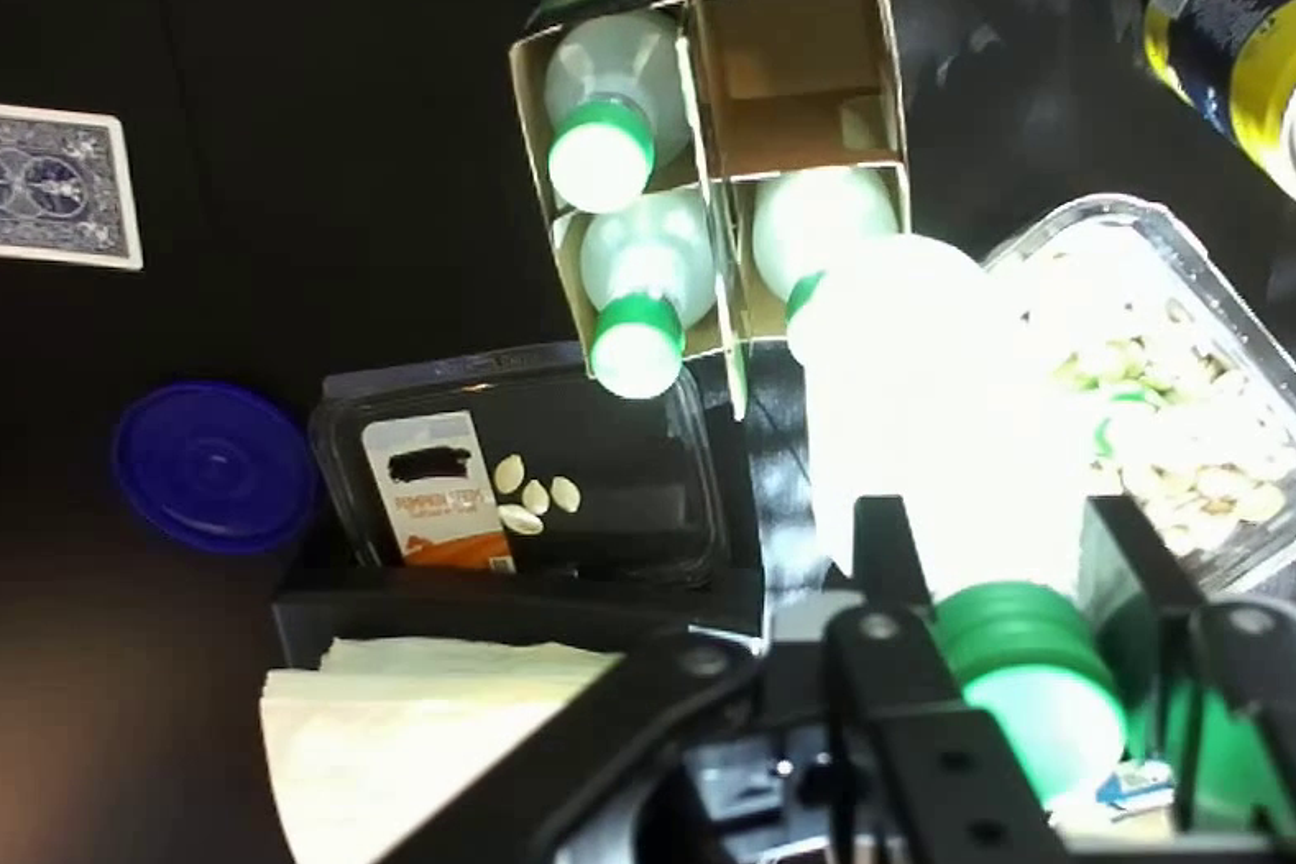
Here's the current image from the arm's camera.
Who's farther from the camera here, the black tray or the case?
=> the black tray
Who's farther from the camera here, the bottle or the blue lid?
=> the blue lid
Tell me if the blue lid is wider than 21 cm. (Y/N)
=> N
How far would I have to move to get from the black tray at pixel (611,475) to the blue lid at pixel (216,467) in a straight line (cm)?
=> 18.0 cm
